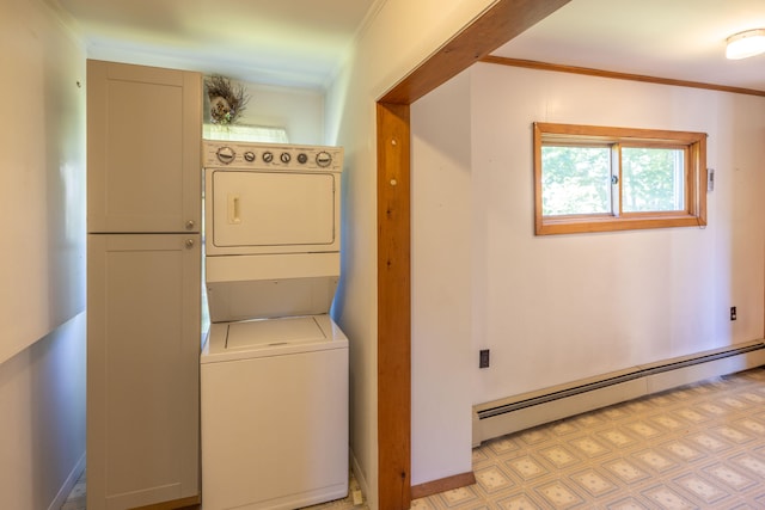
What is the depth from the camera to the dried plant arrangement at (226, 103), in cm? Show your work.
Edge pixels: (225, 76), (225, 125)
Actual size across the line of sight ~ 29.6 cm
Size in the image = 125 - 76 = 49 px
Focal length ~ 400 px
Depth = focal length * actual size / size in the image = 400 * 29.6 / 49 = 241.6 cm
